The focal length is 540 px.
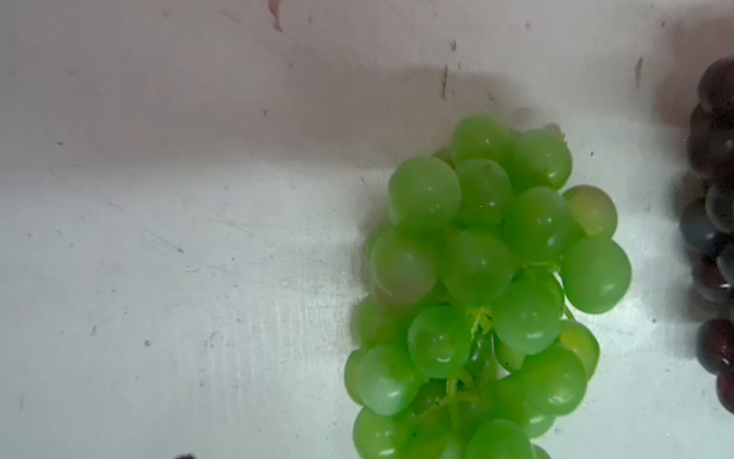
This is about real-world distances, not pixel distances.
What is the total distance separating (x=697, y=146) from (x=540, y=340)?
0.250ft

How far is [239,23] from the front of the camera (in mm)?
170

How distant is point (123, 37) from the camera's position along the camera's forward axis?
17.2 centimetres

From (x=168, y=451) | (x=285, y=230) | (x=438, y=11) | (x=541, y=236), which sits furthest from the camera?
(x=168, y=451)

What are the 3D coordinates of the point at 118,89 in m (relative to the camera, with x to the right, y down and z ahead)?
(-0.073, -0.040, 0.176)

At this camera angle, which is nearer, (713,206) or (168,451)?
(713,206)

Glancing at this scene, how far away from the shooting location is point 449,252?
13.9 cm

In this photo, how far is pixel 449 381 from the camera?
0.522 ft

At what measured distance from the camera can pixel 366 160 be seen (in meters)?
0.18

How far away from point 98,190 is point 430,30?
113 millimetres

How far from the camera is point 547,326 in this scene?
138mm

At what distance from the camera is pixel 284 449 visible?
0.692 ft

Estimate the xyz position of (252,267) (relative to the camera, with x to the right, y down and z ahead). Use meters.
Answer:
(-0.036, 0.011, 0.192)

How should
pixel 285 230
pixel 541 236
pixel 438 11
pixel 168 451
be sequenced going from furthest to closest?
pixel 168 451 > pixel 285 230 > pixel 438 11 > pixel 541 236

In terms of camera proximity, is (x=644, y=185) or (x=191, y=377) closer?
(x=644, y=185)

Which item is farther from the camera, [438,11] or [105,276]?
[105,276]

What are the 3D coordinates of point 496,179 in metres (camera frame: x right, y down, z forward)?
(0.036, -0.013, 0.142)

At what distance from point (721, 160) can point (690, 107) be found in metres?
0.04

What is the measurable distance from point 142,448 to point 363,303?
0.295 feet

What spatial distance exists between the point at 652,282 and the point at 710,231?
3.5 cm

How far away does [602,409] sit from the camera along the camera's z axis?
0.680 feet

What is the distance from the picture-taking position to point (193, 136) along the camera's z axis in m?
0.18

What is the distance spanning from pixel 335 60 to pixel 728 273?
0.14m
